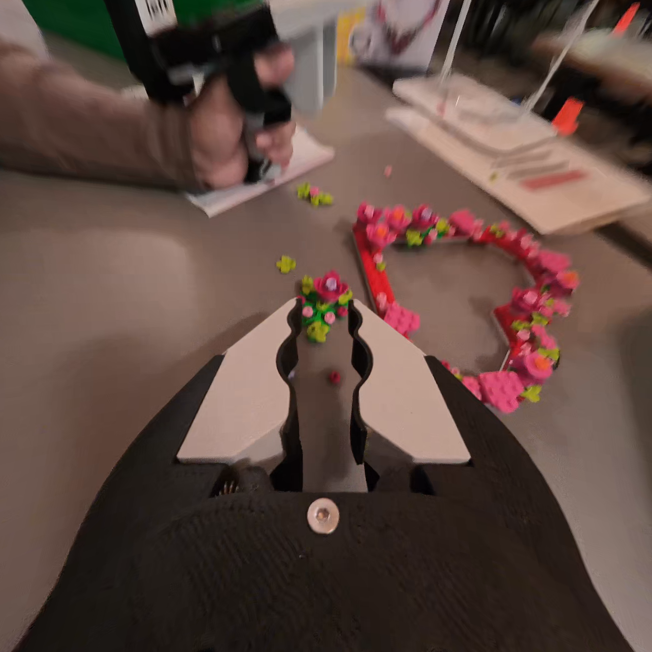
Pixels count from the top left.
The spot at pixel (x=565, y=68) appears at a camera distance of 116.7 cm.
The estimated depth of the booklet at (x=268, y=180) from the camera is 27.6 cm.
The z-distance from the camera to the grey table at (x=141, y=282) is 19.9 cm.
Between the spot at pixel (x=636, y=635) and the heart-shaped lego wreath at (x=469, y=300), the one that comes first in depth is the spot at pixel (x=636, y=635).
